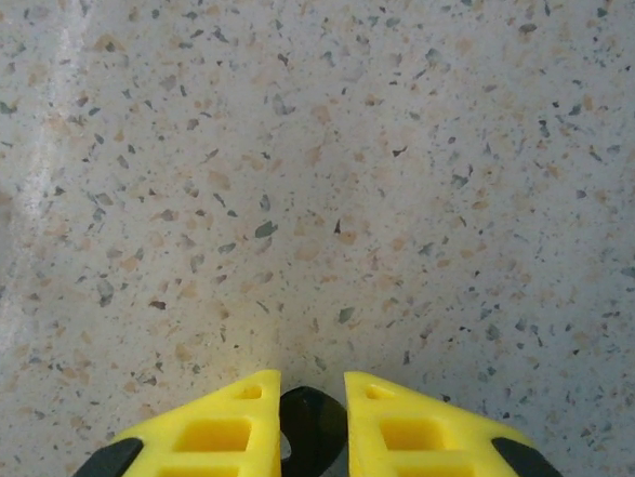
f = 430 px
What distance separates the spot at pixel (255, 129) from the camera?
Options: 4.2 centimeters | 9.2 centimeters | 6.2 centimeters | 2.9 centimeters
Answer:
9.2 centimeters
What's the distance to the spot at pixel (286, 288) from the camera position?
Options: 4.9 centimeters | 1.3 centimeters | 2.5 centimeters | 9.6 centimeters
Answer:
9.6 centimeters
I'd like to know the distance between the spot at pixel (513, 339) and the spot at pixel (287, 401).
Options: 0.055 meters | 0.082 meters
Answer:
0.055 meters
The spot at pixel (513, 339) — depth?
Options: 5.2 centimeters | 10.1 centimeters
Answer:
10.1 centimeters
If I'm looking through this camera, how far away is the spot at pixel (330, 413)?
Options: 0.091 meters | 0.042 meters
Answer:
0.091 meters
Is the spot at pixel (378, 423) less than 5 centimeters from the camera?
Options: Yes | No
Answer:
No
